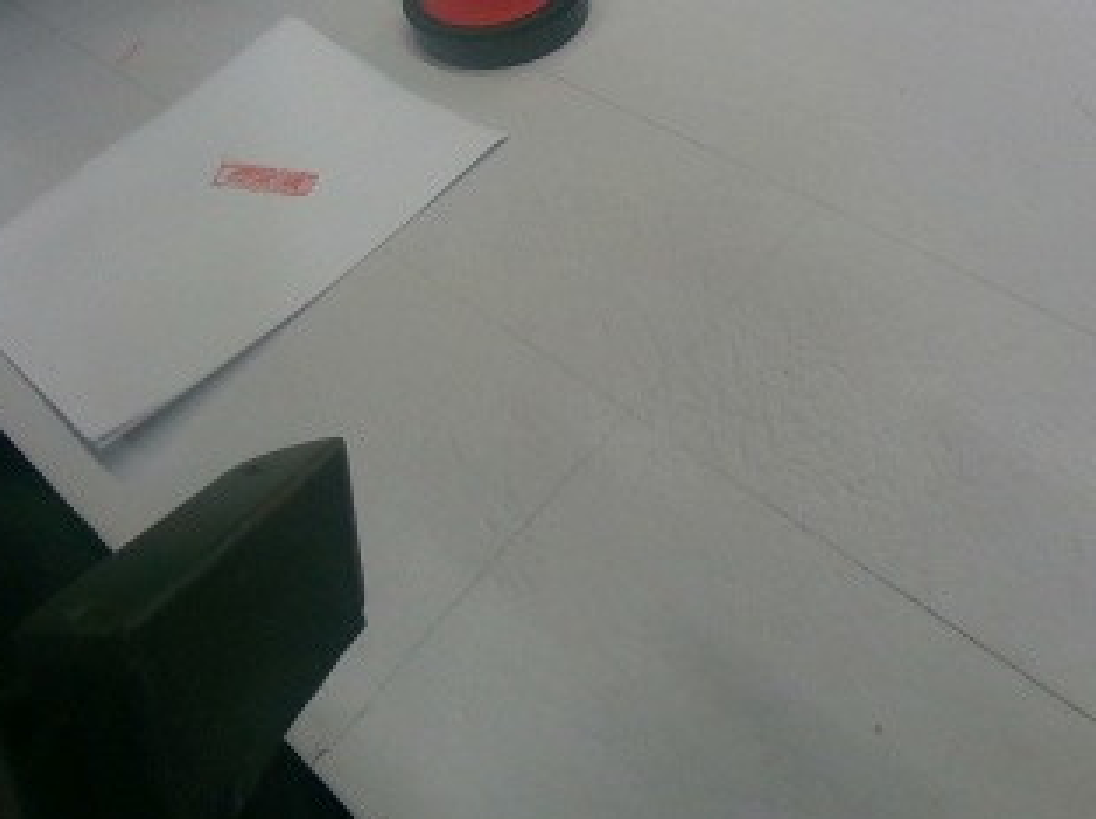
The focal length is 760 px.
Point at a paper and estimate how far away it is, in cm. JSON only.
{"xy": [201, 225], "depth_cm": 24.2}
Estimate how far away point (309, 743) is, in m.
0.165
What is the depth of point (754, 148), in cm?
24.6
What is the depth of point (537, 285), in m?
0.223
